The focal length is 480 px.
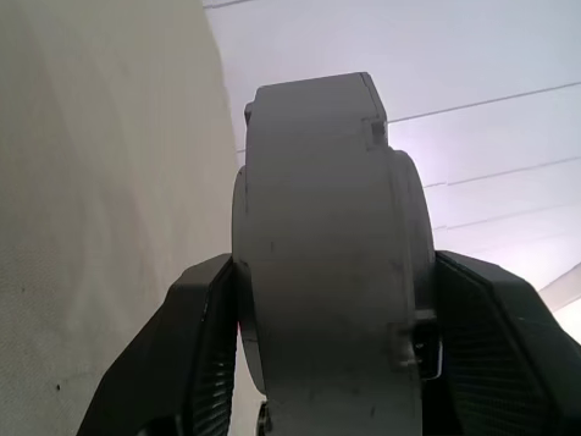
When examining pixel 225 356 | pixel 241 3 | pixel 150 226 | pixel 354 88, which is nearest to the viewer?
pixel 225 356

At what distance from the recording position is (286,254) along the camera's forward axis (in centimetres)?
8.6

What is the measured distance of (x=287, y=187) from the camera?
0.09 m

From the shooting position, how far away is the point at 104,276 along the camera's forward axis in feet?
0.54

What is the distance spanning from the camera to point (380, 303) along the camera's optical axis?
82 millimetres

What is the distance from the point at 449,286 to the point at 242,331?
1.58 inches

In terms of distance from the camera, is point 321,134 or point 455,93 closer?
point 321,134

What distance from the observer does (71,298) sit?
13.9 cm

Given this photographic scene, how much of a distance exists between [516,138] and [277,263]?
3.058 feet

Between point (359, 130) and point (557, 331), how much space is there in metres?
0.05

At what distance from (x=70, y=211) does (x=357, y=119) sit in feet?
0.33

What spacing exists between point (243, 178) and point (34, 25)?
0.11m

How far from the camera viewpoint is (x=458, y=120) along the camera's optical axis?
0.87 meters

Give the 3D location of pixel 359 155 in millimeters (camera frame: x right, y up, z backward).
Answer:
(13, 12, -95)

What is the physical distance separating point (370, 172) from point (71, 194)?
0.11m

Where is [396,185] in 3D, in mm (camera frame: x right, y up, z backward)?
(20, 6, -90)

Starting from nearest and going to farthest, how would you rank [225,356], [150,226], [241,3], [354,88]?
[225,356]
[354,88]
[150,226]
[241,3]

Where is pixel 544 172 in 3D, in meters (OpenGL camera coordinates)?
(0.516, 0.091, -0.969)

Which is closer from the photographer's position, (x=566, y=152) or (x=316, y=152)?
(x=316, y=152)

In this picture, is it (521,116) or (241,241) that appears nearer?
(241,241)

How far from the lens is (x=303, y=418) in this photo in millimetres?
89

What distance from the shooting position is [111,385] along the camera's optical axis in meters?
0.07

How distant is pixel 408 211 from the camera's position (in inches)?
3.51
